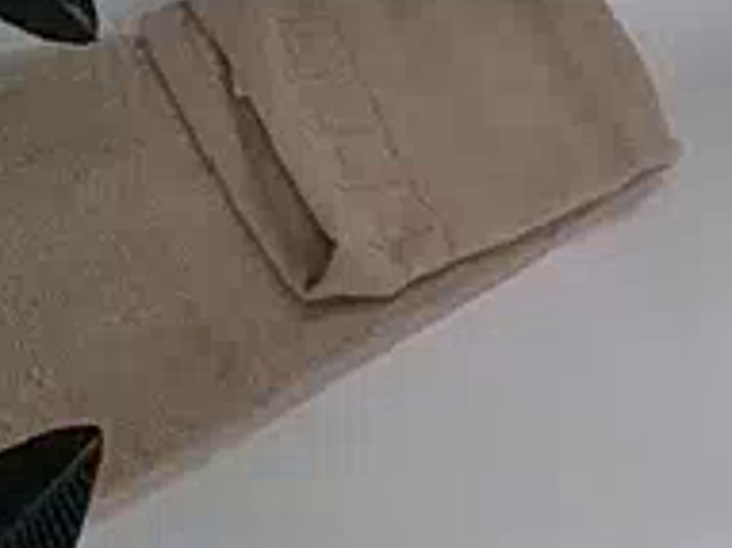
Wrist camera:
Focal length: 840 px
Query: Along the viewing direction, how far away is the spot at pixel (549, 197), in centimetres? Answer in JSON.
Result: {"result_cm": 42.2}
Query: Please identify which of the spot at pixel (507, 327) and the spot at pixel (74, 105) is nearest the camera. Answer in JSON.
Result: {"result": "spot at pixel (74, 105)"}
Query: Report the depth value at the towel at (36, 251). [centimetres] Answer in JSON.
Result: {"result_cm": 30.4}
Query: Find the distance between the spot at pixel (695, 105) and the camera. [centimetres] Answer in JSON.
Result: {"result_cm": 54.6}
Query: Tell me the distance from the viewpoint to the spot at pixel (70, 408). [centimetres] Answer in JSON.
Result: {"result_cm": 29.0}
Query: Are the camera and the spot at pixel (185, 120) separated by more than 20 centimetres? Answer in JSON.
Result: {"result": true}
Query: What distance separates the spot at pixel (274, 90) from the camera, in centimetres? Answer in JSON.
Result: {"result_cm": 36.1}
